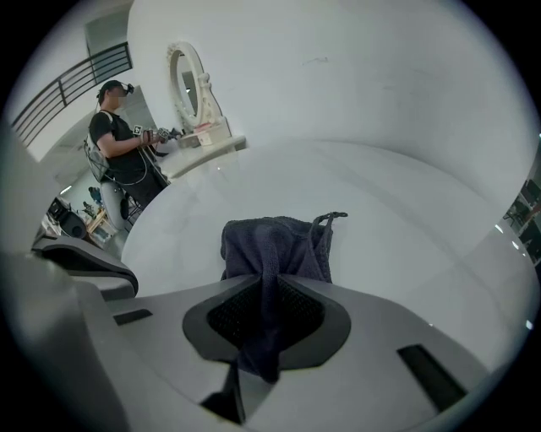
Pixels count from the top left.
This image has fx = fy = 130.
Quick one: depth of the cloth located at (275, 245)?
Answer:
~11.3 cm
I'd like the distance from the camera to pixel (368, 220).
Answer:
~13.7 cm
is pixel (287, 154) more distant from the lens than pixel (244, 229)
(yes/no)
Answer:
yes
Is pixel (363, 277) further back in the scene than pixel (220, 240)? (yes/no)
Answer:
no
Quick check: how far is pixel (199, 318) from the cloth located at (275, 245)?
Answer:
~8.2 cm
